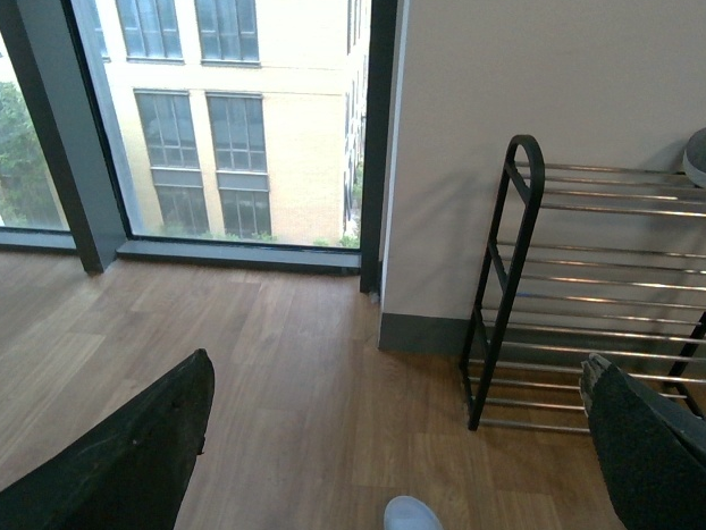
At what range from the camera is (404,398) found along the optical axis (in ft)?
2.874

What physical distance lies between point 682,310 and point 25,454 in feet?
3.946

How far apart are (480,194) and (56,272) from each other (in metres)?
1.212

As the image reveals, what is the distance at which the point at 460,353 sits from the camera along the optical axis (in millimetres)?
945

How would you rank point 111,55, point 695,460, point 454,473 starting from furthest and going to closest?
point 111,55 > point 454,473 > point 695,460

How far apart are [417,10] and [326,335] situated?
67.1 centimetres

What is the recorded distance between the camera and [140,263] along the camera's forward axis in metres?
1.344

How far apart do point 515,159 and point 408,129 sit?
0.172 meters

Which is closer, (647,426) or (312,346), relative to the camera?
(647,426)

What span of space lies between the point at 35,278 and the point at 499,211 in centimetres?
125.9

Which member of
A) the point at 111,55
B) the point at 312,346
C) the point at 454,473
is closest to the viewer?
the point at 454,473

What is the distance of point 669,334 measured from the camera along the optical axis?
855 millimetres

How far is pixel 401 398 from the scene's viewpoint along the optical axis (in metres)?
0.876

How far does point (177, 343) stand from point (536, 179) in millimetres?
828

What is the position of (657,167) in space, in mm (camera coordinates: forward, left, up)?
(677, -458, 146)

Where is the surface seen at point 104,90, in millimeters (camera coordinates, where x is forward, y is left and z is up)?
(1283, 706, 497)

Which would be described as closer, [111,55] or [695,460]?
[695,460]

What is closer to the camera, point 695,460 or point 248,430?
point 695,460

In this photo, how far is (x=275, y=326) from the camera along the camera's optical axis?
1066mm

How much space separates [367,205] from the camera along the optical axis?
116.0cm

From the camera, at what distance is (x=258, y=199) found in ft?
4.632

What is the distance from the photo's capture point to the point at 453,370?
3.079ft

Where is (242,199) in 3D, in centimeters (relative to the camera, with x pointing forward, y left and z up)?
(142.1, 34.7, 20.6)
